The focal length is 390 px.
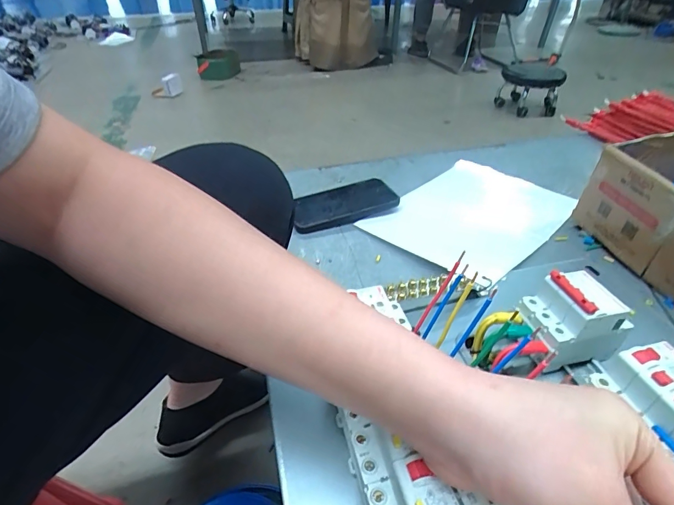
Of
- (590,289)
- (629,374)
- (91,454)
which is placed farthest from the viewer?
(91,454)

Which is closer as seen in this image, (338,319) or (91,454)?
(338,319)

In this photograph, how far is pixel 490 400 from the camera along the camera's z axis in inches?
7.47

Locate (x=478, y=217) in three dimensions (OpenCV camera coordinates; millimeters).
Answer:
(234, -59, 646)

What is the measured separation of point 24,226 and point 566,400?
319mm

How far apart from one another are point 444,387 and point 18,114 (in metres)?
0.271

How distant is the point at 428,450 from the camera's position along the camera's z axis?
0.201m

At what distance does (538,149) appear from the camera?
2.653ft

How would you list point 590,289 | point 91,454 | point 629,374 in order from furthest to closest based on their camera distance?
point 91,454 > point 590,289 > point 629,374

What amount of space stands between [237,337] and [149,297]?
0.061m

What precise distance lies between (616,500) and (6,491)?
0.425m

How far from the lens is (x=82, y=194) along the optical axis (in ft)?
0.779

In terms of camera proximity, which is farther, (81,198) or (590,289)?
(590,289)

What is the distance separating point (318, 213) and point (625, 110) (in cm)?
78.2

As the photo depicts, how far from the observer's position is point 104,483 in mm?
692

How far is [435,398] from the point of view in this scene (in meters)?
0.193

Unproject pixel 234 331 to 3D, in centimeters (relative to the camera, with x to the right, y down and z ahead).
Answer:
(-5.9, 4.6, 22.6)

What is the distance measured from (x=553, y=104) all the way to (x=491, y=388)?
2732 millimetres

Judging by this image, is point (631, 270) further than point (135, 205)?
Yes

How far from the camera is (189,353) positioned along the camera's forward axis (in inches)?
23.19

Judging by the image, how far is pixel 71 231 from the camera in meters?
0.237

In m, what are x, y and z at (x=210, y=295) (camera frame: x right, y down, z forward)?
(-0.073, 0.025, 0.224)

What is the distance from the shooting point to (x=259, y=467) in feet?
2.338
